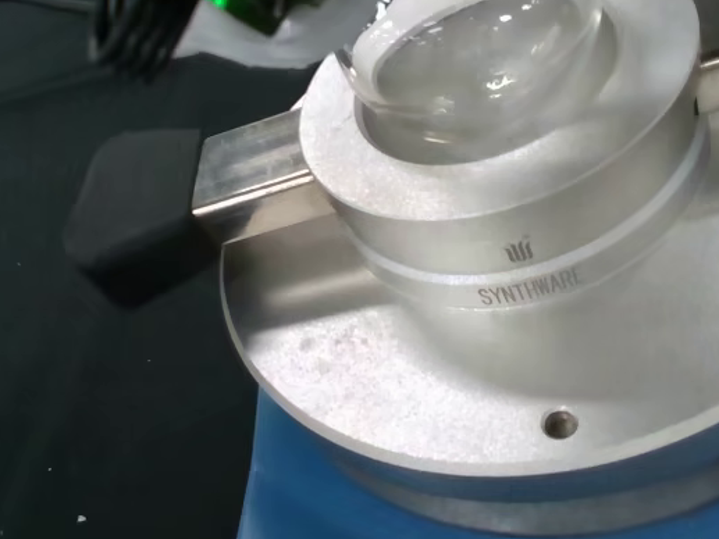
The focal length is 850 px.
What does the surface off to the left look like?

A dark, nearly black surface with small white specks

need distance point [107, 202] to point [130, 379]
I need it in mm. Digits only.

149

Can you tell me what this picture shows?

A round silver metal apparatus marked SYNTHWARE, with a clear rounded glass vessel in its top opening, a black-ended metal handle on its left and a blue base below.

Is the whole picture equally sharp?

No, the black parts at the left and top are blurry

